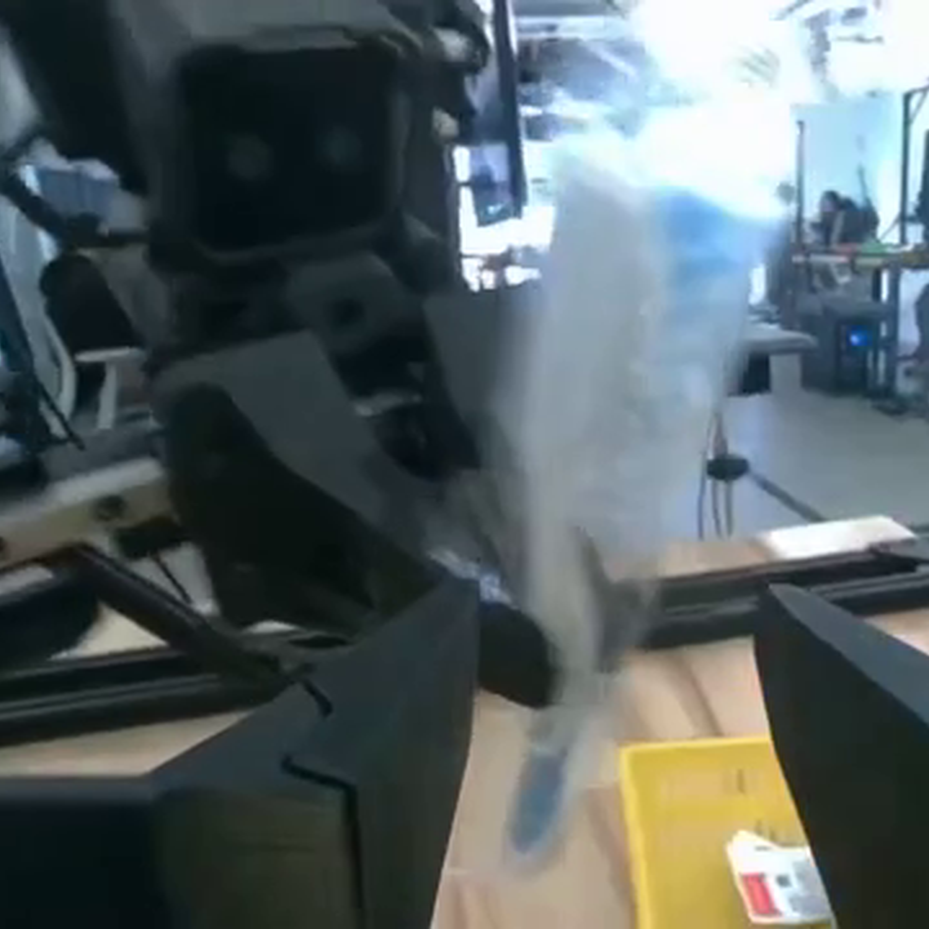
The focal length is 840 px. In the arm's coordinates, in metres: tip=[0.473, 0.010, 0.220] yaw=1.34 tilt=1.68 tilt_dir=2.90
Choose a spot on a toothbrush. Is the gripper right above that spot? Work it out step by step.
Toothbrush: pixel (543, 780)
Going straight down, the gripper lands at: (636, 612)
Error right in the picture ≈ -0.015 m
Error up in the picture ≈ 0.012 m (measured in the arm's xy plane; from this camera angle, the point appears below the landing spot)
Picture right, in the arm's axes = (cos(yaw), sin(yaw)) = (cos(1.34), sin(1.34)) = (0.229, 0.973)
Picture up, in the arm's axes = (-sin(yaw), cos(yaw)) = (-0.973, 0.229)
Move = error right * picture right + error up * picture up = -0.015 * (0.229, 0.973) + 0.012 * (-0.973, 0.229) = (-0.015, -0.012) m
Target = tip + move = (0.473, 0.010) + (-0.015, -0.012) = (0.458, -0.002) m
Length of the move = sqrt((-0.015)^2 + (-0.012)^2) = 0.019 m
Lined up (within 0.02 m)? 0.019 < 0.02, so yes
